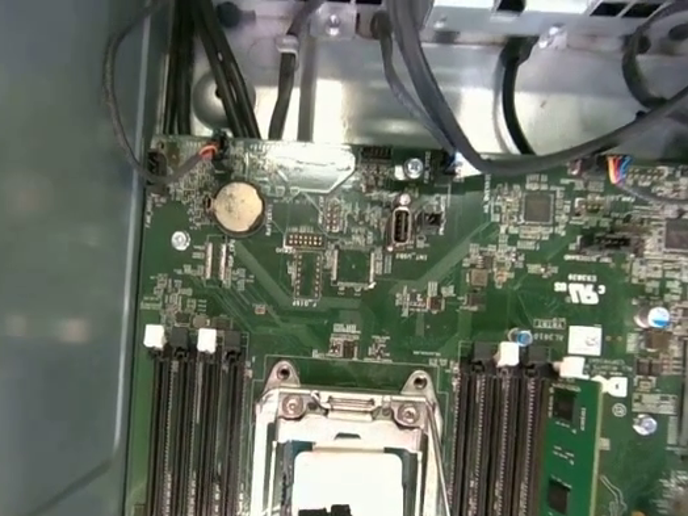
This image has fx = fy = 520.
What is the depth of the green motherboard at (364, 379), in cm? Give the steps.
True size ≈ 22.5 cm
Edges: (134, 367), (682, 396)
Size in the image = √((682 - 134)² + (396 - 367)²) = 549 px
Distance = focal length × true size / size in the image = 520 × 22.5 / 549 = 21.3 cm
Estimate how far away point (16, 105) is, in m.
0.128
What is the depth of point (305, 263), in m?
0.215
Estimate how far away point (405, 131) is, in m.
0.228
